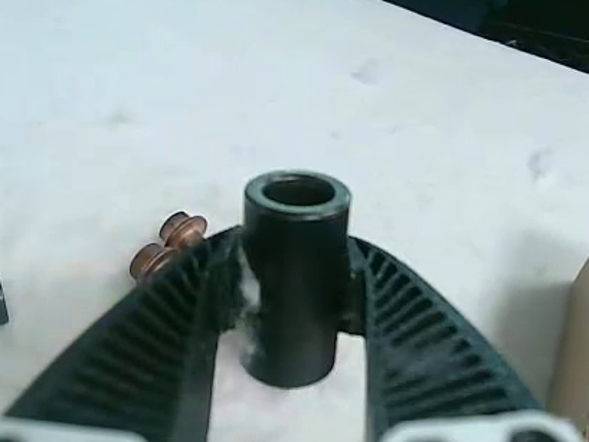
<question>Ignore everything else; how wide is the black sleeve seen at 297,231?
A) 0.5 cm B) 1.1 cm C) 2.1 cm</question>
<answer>C</answer>
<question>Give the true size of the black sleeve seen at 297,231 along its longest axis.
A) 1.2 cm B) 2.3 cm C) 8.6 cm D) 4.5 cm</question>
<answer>D</answer>
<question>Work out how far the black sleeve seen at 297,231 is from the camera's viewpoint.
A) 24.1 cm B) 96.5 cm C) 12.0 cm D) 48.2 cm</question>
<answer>C</answer>
